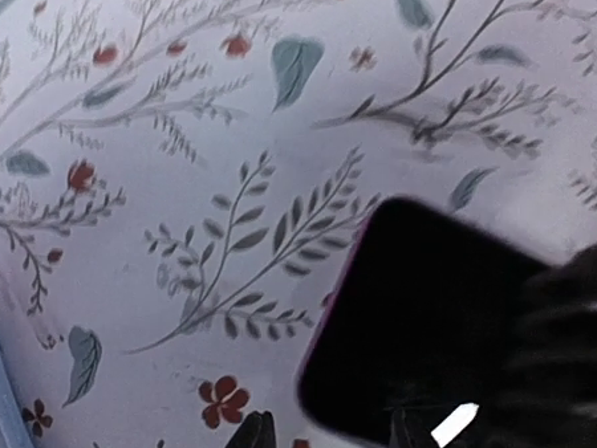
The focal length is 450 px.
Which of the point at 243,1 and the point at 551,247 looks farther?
the point at 243,1

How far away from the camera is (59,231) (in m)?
0.147

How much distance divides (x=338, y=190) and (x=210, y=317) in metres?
0.060

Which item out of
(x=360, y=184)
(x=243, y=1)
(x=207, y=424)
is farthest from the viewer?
(x=243, y=1)

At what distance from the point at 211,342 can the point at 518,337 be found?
0.101 meters

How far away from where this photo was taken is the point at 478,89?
16.2 centimetres

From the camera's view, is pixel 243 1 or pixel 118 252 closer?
pixel 118 252

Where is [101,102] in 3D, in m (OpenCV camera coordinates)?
(-0.077, -0.046, 0.160)

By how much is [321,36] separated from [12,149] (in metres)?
0.132

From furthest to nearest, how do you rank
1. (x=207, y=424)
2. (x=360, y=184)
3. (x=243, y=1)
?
(x=243, y=1) → (x=360, y=184) → (x=207, y=424)

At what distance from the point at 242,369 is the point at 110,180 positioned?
0.260ft

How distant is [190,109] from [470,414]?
14.4 centimetres

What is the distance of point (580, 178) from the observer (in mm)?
153

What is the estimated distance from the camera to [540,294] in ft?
0.456

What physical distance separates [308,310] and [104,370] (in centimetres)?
7.1

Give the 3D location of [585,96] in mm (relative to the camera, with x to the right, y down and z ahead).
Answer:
(124, -55, 163)

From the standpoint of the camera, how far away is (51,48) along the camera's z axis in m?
0.168

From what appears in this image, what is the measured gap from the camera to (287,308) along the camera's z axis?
0.141 metres

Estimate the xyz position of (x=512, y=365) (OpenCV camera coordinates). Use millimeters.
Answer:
(71, 48, 134)

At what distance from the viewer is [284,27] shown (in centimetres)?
16.9

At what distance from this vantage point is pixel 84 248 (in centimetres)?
14.6

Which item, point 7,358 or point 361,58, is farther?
point 361,58

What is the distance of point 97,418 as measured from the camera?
13.1 centimetres
